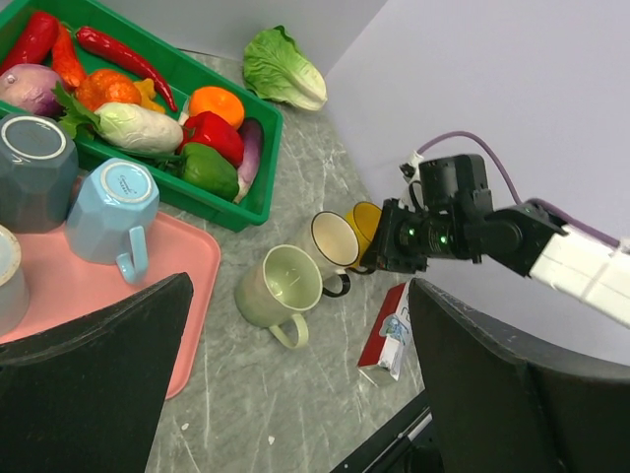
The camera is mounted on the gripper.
Suppose a sheet of paper hides the photo's right half. Would most of the pink tray at pixel <71, 288> be hidden? Answer in JSON.

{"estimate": "no"}

The pink tray at pixel <71, 288> lands on which side, left or right, if the image is flipped side-to-side? Answer in JSON.

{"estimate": "right"}

